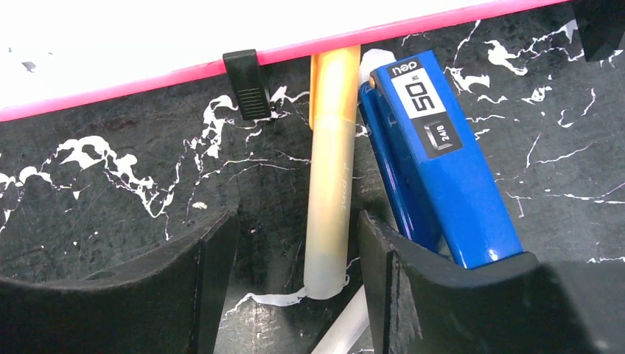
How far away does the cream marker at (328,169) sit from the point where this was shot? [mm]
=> 142 mm
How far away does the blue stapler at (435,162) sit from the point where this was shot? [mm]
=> 111 mm
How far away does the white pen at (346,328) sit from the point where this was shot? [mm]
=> 152 mm
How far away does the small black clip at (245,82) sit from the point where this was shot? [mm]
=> 129 mm
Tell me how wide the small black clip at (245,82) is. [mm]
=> 13 mm
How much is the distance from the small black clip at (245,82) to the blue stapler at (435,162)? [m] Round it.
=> 0.08 m
